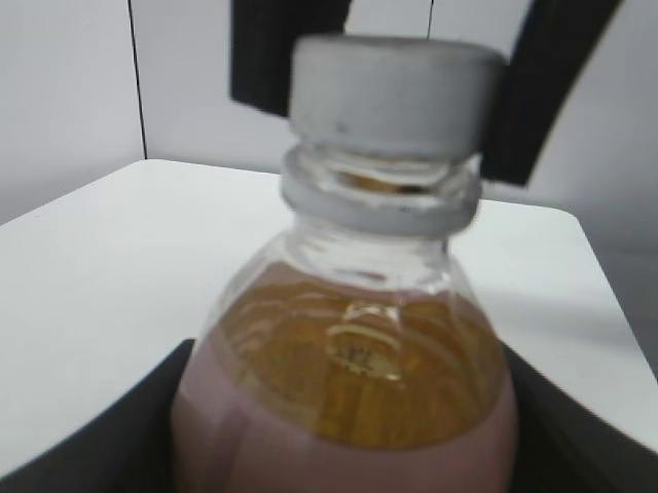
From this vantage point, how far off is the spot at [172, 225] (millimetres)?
Approximately 547mm.
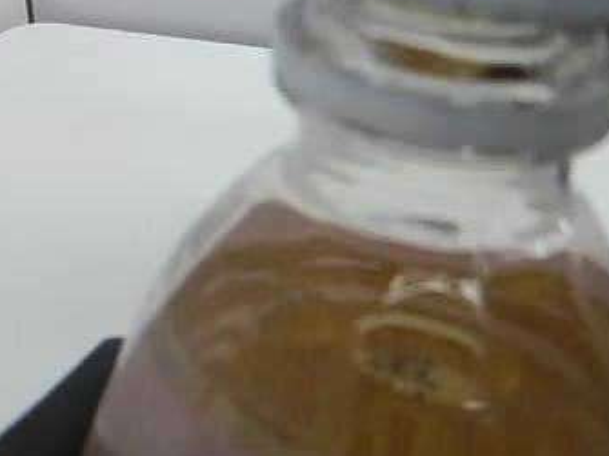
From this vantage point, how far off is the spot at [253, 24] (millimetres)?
Approximately 720mm.
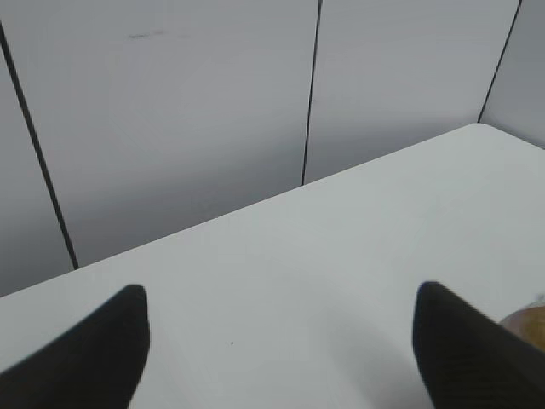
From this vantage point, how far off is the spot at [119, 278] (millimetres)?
Approximately 486mm.
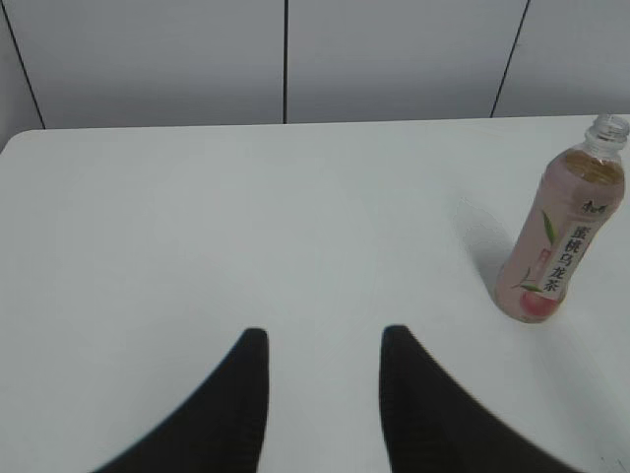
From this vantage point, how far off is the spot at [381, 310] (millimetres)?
Approximately 488mm.
